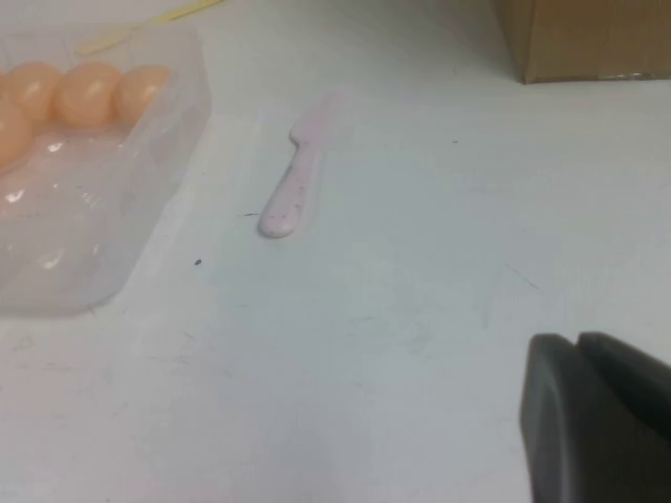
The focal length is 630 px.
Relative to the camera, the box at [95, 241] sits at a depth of 302 millimeters.
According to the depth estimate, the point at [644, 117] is 396 millimeters from the camera.
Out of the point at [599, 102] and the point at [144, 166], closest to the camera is the point at [144, 166].
